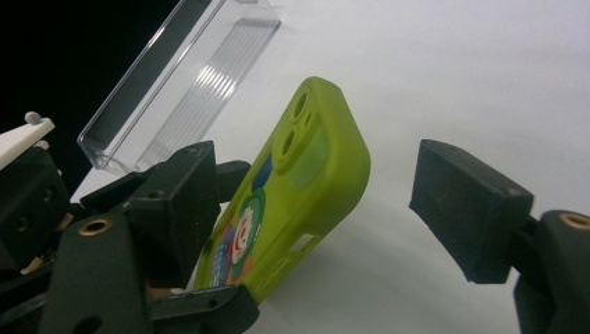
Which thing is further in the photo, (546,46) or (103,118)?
(103,118)

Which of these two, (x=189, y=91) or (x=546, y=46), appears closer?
(x=546, y=46)

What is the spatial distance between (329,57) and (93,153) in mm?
273

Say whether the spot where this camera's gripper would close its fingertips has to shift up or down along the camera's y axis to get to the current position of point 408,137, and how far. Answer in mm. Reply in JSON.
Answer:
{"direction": "up", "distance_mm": 28}

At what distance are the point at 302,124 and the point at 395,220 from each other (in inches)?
4.28

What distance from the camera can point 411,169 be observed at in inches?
7.98

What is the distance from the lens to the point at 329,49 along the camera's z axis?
0.995ft

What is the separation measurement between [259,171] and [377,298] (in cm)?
10.4

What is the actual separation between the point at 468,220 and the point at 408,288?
107 mm

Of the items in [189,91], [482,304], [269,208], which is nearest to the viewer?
[269,208]

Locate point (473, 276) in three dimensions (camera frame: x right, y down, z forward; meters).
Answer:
(0.048, 0.030, 0.081)

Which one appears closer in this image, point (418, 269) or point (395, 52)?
point (418, 269)

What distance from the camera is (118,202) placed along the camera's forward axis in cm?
17.7

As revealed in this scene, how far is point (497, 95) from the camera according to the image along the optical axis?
0.194 m

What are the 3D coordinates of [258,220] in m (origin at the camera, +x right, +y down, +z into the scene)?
(-0.015, 0.023, 0.128)

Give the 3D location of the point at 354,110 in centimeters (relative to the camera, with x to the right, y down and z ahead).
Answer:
(4.9, -4.6, 25.0)

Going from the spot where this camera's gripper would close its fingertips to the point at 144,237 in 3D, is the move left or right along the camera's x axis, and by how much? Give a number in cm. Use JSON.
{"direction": "left", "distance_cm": 4.4}

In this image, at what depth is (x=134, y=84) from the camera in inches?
14.30

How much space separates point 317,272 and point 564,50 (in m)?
0.208

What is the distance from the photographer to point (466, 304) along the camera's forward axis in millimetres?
155

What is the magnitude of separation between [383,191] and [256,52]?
246mm

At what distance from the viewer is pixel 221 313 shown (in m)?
0.109

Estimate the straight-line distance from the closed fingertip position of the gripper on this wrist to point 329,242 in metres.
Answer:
0.109

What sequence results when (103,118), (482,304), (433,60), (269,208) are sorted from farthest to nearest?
(103,118), (433,60), (482,304), (269,208)

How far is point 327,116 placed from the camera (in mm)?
103

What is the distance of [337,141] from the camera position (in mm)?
90

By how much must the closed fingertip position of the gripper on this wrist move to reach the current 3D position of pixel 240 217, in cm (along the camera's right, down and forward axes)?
(-3.6, 1.9, 4.1)
